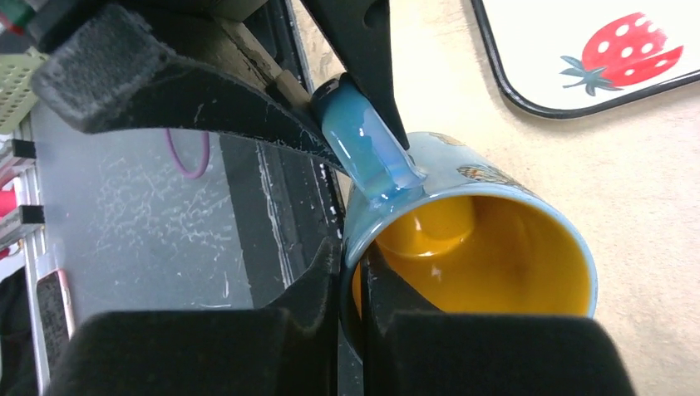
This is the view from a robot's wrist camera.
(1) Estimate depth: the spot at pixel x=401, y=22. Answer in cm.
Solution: I'd estimate 28.6 cm.
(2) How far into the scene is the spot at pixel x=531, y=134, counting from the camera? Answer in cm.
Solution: About 23.7 cm.
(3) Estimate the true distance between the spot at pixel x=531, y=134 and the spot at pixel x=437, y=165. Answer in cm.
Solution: Close to 14.2 cm.
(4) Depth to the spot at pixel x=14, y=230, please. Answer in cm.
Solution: Estimated at 57.4 cm.
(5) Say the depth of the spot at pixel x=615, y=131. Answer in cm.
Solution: About 21.4 cm.
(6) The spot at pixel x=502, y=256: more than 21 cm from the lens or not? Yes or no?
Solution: no
